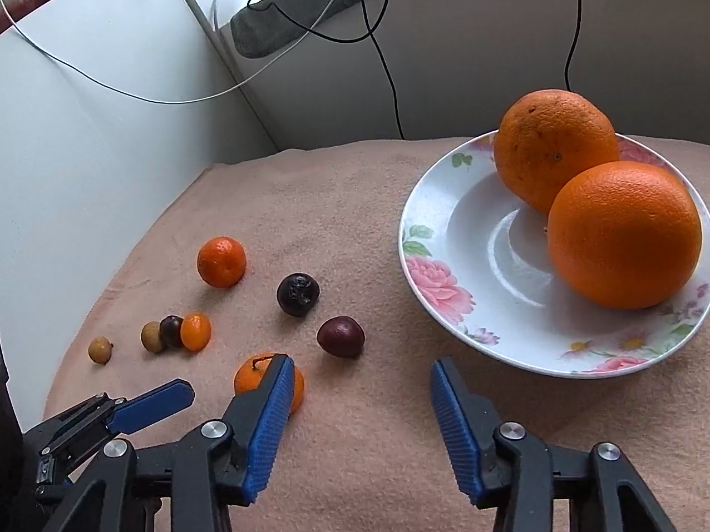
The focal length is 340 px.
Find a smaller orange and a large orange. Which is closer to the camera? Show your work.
Smaller orange: at (222, 256), depth ≈ 24.8 cm
Large orange: at (624, 223), depth ≈ 9.7 cm
Compare the depths: 9.7 < 24.8
Closer: large orange
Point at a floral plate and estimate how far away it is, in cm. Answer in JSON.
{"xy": [475, 264], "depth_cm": 17.5}
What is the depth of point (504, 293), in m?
0.161
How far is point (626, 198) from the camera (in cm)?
9.6
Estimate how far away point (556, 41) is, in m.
0.256
